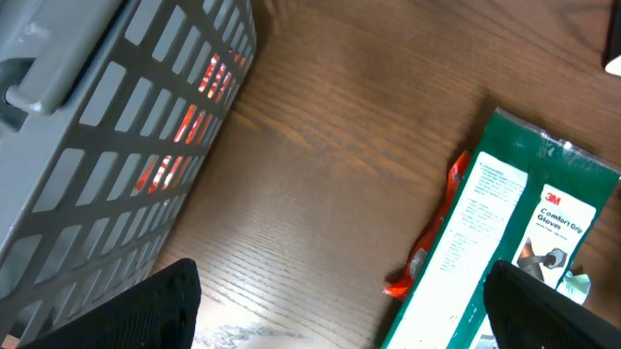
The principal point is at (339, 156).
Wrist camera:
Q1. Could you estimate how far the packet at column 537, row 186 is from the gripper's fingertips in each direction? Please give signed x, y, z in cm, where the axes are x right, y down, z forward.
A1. (18.8, -0.3, 23.4)

